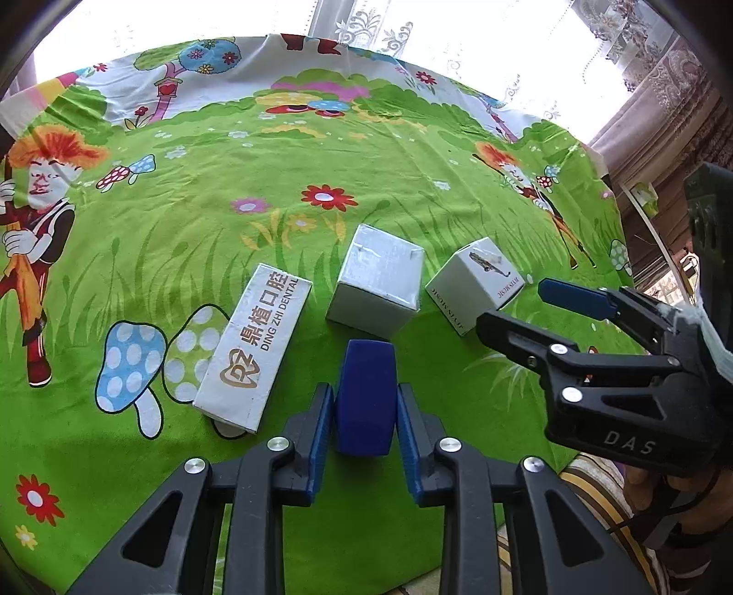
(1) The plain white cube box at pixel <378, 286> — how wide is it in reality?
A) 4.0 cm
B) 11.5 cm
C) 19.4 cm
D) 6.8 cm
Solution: A) 4.0 cm
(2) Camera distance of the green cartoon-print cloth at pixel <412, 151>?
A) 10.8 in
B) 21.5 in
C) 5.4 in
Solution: A) 10.8 in
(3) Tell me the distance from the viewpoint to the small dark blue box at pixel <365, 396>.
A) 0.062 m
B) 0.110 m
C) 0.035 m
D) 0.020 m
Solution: B) 0.110 m
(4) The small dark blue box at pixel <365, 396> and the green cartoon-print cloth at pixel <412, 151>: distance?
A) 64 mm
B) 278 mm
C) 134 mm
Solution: B) 278 mm
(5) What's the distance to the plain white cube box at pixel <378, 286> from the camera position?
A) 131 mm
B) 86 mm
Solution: A) 131 mm
